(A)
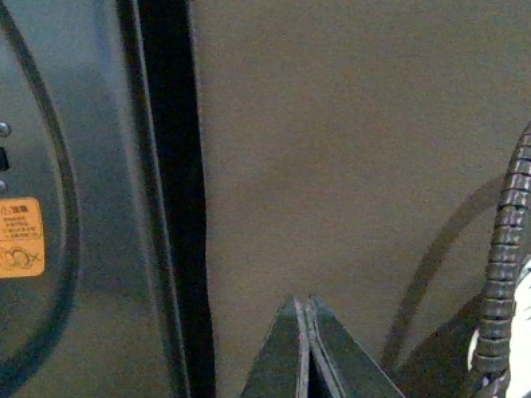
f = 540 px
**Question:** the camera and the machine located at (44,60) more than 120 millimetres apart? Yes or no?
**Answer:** yes

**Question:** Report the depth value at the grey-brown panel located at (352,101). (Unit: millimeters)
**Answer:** 291 millimetres

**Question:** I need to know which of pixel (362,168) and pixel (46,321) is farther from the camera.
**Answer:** pixel (46,321)

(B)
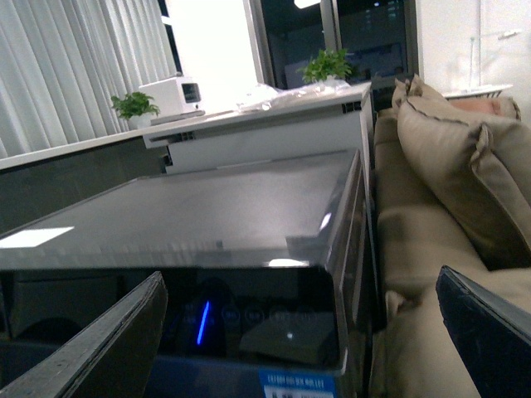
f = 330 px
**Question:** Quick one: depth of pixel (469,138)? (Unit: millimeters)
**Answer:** 534 millimetres

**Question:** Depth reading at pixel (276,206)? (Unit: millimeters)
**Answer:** 458 millimetres

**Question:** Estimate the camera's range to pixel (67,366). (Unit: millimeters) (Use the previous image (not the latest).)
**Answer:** 395 millimetres

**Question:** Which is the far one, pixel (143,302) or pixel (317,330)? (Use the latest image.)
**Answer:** pixel (317,330)

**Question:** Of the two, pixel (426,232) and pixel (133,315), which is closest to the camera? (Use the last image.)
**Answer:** pixel (133,315)

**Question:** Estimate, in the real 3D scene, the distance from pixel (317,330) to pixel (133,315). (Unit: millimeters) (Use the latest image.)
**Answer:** 229 millimetres

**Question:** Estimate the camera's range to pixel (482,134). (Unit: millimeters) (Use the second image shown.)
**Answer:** 512 millimetres

